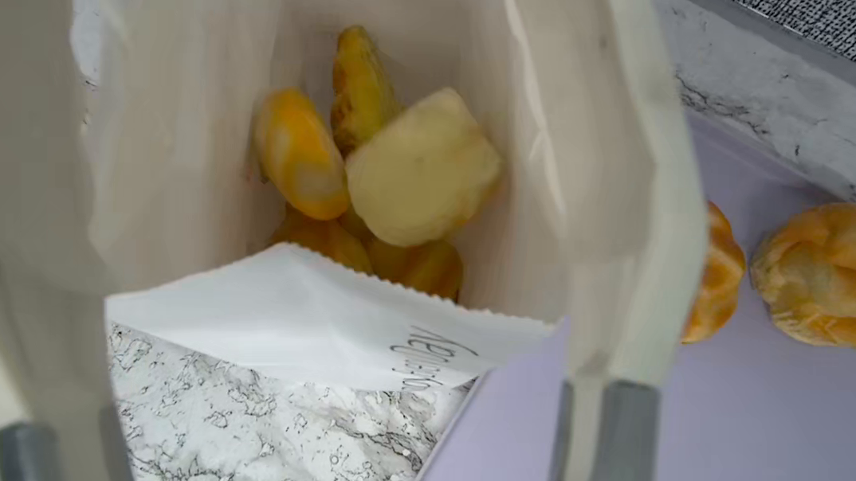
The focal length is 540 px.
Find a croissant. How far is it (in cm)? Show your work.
Position in the image: (844, 275)
Endpoints: (839, 346), (851, 204)
Span in the image = √((851 - 839)² + (346 - 204)²) = 143 px
Physical span ≈ 8.1 cm
Depth = focal length × physical span / span in the image = 540 × 8.1 / 143 = 30.6 cm
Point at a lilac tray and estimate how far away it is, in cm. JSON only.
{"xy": [822, 457], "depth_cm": 33.0}
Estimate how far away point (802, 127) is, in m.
0.39
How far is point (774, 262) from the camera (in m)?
0.34
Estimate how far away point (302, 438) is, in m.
0.36
